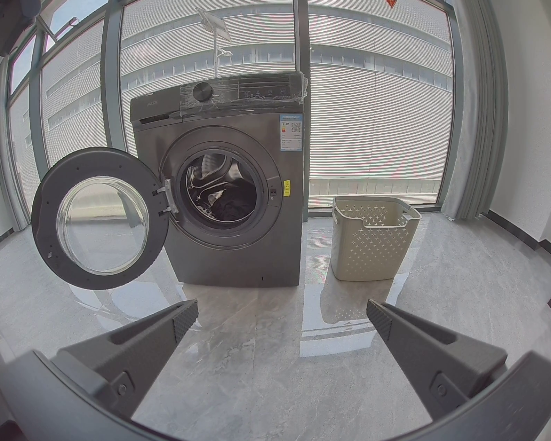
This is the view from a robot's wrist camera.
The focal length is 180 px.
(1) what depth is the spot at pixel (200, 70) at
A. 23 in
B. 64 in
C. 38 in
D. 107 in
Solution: C.
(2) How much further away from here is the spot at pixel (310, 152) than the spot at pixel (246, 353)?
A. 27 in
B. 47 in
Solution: A.
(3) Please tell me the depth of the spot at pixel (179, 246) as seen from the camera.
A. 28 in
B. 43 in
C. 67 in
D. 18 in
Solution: A.
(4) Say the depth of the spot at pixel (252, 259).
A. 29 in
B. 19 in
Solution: A.
